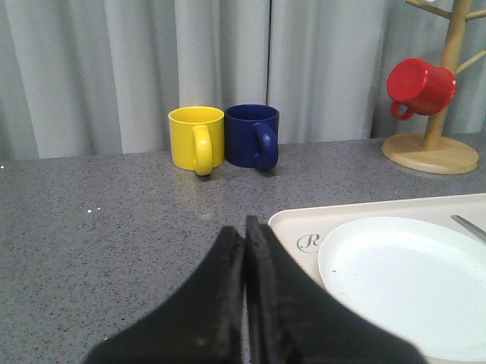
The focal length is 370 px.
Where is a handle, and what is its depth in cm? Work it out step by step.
Position in the image: (266, 159)
Endpoints: (265, 123), (265, 170)
Span in the image = 170 - 123 = 47 px
Real span: about 7.1 cm
Depth = focal length * real span / span in the image = 370 * 7.1 / 47 = 55.9 cm
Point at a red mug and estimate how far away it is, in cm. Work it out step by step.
Position in the image: (422, 86)
Endpoints: (416, 58), (426, 114)
Span in the image = sqrt((426 - 416)^2 + (114 - 58)^2) = 57 px
Real span: about 8.5 cm
Depth = focal length * real span / span in the image = 370 * 8.5 / 57 = 55.2 cm
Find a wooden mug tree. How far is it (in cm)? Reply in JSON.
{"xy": [429, 152], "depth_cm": 62.5}
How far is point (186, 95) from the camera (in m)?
0.627
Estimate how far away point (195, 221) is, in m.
0.463
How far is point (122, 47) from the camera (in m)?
0.578
